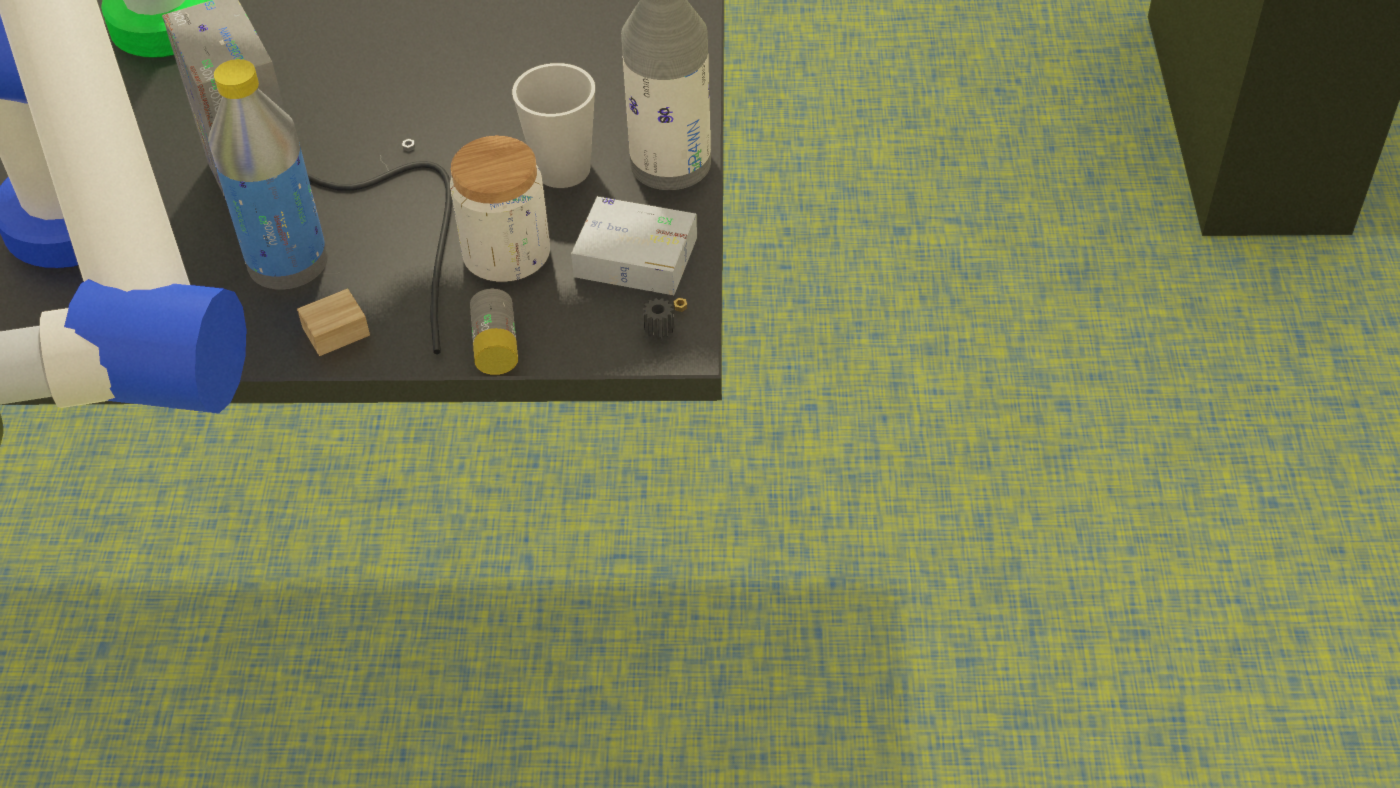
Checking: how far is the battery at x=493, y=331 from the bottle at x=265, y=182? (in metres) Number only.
0.21
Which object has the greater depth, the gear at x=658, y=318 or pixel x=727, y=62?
pixel x=727, y=62
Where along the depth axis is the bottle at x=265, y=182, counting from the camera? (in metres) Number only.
1.33
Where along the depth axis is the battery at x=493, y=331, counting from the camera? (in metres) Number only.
1.34
